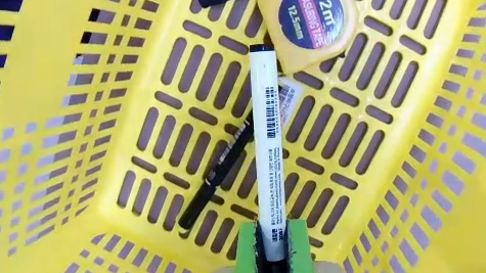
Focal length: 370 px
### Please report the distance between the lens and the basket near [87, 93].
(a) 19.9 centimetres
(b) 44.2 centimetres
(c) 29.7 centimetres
a

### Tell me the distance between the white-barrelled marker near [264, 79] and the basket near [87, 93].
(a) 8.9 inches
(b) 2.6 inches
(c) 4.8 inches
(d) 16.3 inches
c

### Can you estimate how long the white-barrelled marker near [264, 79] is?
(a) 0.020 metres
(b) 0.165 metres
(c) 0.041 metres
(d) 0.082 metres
d

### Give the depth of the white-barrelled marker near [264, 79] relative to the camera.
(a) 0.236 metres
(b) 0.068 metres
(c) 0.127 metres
c

